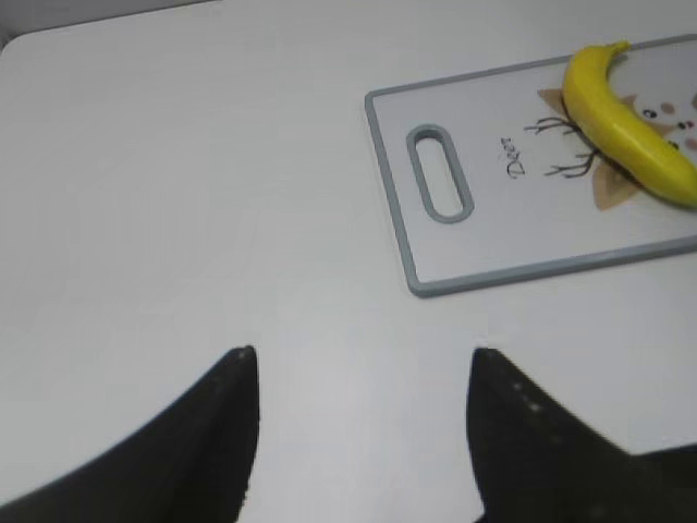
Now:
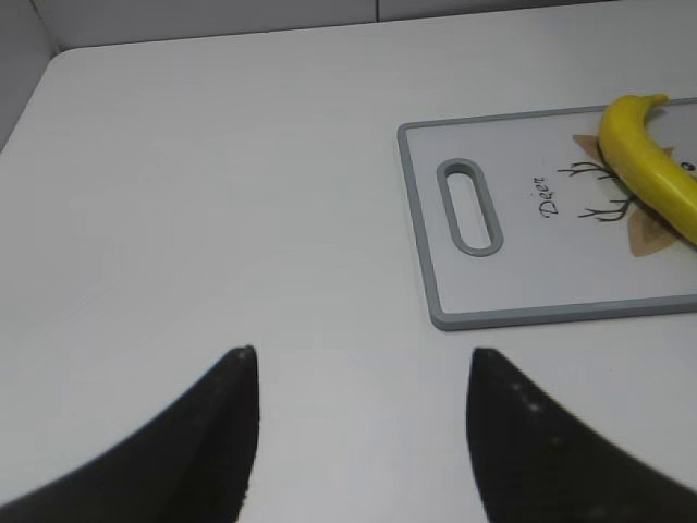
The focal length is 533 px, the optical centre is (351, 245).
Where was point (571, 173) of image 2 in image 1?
[536, 131]
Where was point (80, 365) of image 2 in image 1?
[76, 362]
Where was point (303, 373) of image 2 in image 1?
[291, 351]
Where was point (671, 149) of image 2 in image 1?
[634, 97]
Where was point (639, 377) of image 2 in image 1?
[605, 327]
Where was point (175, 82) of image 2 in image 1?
[135, 62]
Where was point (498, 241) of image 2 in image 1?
[469, 206]
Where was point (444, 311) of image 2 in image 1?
[421, 280]
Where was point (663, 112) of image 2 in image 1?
[626, 58]
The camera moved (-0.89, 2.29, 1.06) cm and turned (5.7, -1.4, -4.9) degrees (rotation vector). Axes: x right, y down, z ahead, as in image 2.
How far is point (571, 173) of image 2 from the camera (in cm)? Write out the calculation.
In image 1: (536, 131)
Lens distortion: small
With the camera's turn undone = (536, 131) rotated by (-5.7, 1.4, 4.9) degrees = (555, 201)
Disparity in y = 201 - 173 = 28 px
Pixels from centre = 201 - 245 = -44 px
Depth = (focal length * move down - pixels from centre * move ahead) / disparity = (533 * 2.29 - (-44) * 1.06) / 28 = (1220.57 - (-46.64)) / 28 = 1267.21 / 28 = 45.3 cm
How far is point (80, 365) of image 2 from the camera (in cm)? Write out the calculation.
In image 1: (76, 362)
Lens distortion: small
With the camera's turn undone = (76, 362) rotated by (-5.7, 1.4, 4.9) degrees = (74, 393)
Disparity in y = 393 - 365 = 28 px
Pixels from centre = 393 - 245 = 148 px
Depth = (focal length * move down - pixels from centre * move ahead) / disparity = (533 * 2.29 - 148 * 1.06) / 28 = (1220.57 - 156.88) / 28 = 1063.69 / 28 = 38.0 cm
